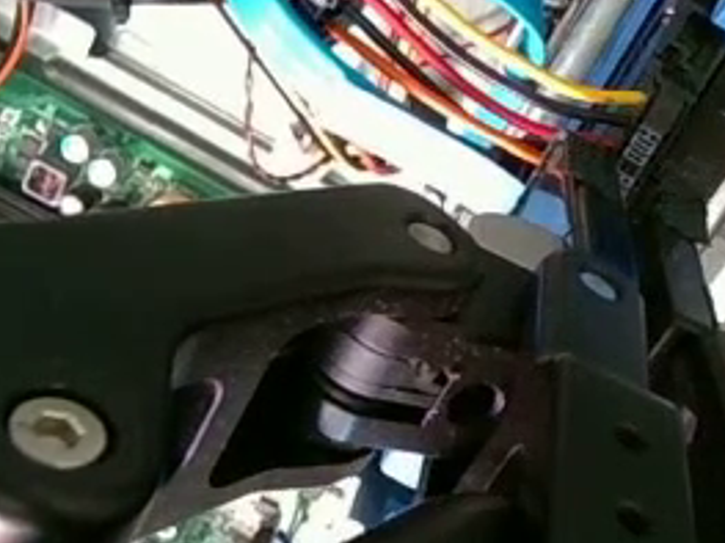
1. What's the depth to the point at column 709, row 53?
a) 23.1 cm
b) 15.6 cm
b) 15.6 cm
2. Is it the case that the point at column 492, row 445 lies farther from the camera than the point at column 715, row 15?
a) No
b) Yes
a) No
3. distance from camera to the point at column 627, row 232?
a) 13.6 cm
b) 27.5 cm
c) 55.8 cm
a) 13.6 cm
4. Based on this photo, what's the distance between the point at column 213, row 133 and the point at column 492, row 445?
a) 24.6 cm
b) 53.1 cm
a) 24.6 cm
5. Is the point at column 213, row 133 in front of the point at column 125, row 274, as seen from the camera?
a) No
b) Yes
a) No
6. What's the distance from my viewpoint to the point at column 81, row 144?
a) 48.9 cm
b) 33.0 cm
b) 33.0 cm
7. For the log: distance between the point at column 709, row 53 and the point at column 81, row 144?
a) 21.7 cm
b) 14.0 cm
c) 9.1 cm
a) 21.7 cm
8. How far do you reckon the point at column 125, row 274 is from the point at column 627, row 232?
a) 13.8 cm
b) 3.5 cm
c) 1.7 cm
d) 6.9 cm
d) 6.9 cm
